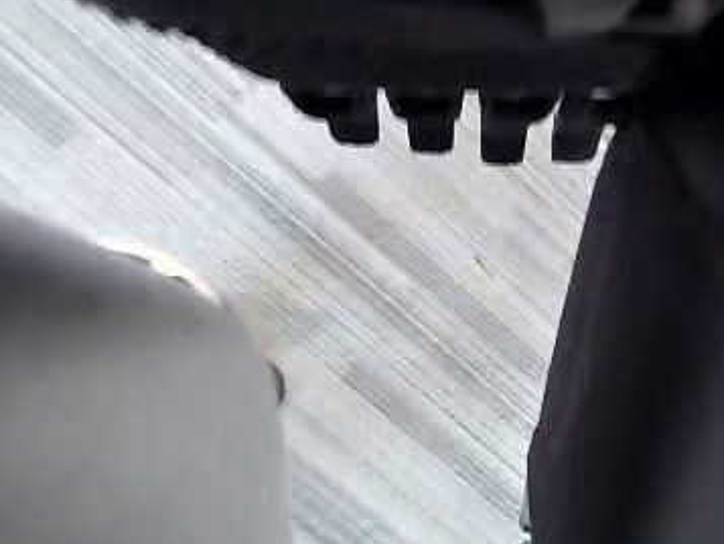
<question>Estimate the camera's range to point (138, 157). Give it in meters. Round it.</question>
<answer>0.57 m</answer>
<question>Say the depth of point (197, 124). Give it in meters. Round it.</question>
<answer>0.58 m</answer>
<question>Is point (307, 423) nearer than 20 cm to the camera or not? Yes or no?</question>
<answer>no</answer>
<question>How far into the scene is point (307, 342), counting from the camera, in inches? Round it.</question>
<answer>23 in</answer>
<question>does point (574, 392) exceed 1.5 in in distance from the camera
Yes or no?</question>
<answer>yes</answer>
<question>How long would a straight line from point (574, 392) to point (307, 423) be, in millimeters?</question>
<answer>535 mm</answer>
